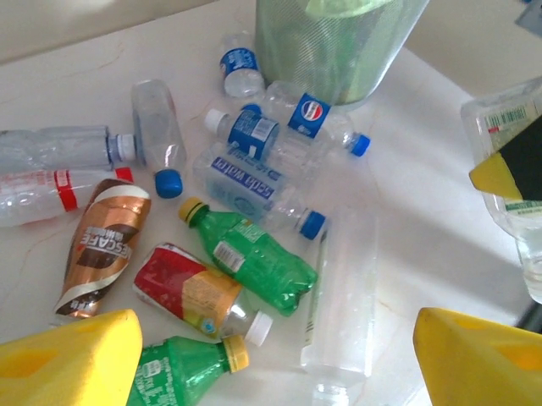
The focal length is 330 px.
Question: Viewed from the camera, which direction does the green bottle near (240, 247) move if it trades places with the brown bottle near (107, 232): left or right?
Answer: left

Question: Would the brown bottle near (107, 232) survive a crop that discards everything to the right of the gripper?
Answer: yes

